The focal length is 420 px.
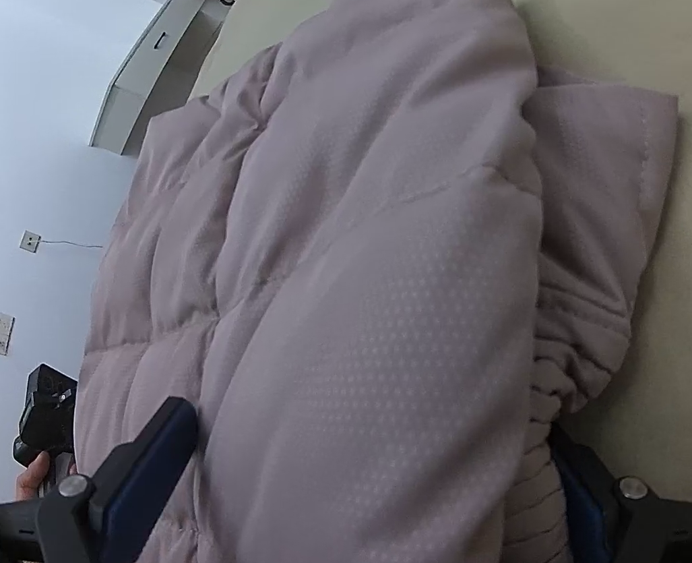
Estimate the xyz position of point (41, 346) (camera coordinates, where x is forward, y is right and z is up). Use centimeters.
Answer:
(140.5, -130.4, -27.2)

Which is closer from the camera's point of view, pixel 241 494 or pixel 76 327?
pixel 241 494

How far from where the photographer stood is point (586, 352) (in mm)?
78

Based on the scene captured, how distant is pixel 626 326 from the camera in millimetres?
77

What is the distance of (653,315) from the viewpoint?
0.260 feet

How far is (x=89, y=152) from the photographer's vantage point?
172.1 centimetres

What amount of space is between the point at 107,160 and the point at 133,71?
20.28 inches

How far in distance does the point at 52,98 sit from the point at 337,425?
7.800ft

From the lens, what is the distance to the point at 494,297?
6.3 cm

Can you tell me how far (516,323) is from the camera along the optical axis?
0.063 meters

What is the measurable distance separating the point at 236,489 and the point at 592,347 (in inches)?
3.37

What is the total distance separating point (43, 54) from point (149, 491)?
8.384 ft

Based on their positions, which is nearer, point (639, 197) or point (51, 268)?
point (639, 197)

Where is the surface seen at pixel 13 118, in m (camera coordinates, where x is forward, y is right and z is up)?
(1.456, -1.676, 0.823)

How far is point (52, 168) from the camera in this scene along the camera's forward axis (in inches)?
62.39

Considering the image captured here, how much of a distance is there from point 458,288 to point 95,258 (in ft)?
6.519

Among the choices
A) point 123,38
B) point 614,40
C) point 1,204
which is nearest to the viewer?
point 614,40

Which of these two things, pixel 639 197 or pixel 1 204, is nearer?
pixel 639 197

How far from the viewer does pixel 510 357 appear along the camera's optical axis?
0.061 metres

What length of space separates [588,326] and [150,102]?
8.022 ft

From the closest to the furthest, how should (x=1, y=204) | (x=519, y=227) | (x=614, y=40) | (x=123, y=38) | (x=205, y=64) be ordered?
(x=519, y=227) → (x=614, y=40) → (x=205, y=64) → (x=1, y=204) → (x=123, y=38)

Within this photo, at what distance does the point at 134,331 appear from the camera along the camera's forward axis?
0.535 feet

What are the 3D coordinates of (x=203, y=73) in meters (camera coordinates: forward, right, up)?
(0.972, -0.385, 0.561)
